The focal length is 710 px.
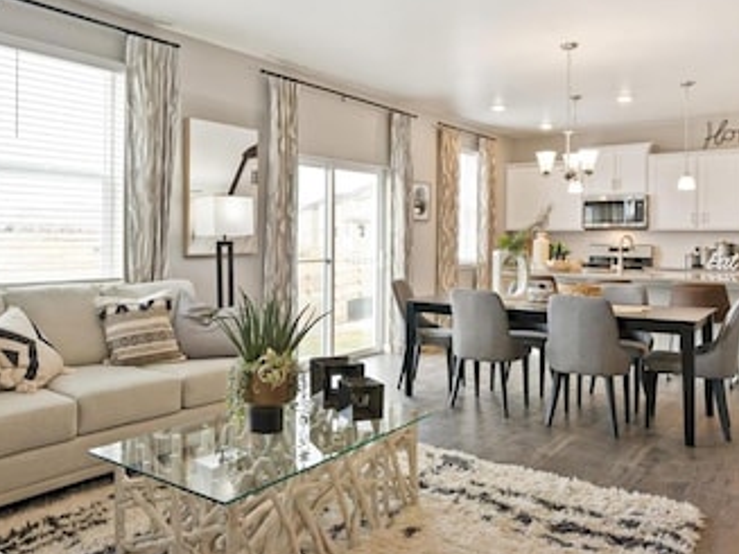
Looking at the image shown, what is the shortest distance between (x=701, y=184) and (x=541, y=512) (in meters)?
6.52

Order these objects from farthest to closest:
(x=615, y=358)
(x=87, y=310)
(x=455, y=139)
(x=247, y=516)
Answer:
(x=455, y=139), (x=615, y=358), (x=87, y=310), (x=247, y=516)

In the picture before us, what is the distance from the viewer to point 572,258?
970 cm

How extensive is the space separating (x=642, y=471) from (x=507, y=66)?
341cm

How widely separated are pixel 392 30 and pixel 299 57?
1.04 m

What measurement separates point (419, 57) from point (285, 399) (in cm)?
381

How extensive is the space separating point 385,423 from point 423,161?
17.9 ft

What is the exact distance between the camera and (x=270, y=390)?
2.63 meters

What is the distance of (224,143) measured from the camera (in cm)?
522

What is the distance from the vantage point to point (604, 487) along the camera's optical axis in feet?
11.9

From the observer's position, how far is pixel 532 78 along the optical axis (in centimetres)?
638

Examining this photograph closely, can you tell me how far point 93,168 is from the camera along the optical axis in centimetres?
436

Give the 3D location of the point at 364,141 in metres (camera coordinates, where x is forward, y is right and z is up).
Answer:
(6.99, -0.07, 1.34)

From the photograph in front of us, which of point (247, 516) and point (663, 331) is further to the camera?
point (663, 331)

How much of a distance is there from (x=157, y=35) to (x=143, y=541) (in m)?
3.45

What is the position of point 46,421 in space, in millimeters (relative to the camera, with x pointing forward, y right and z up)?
(2933, -1402, -628)

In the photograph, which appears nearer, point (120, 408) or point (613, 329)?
point (120, 408)

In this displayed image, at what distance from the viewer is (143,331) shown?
385 cm

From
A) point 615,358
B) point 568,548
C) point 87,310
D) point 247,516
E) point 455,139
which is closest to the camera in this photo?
point 247,516

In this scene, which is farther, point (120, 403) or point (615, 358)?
point (615, 358)

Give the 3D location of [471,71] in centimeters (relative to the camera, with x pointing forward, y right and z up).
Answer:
(614, 83, 176)

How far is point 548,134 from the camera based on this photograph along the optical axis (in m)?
9.99

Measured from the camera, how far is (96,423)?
317 cm
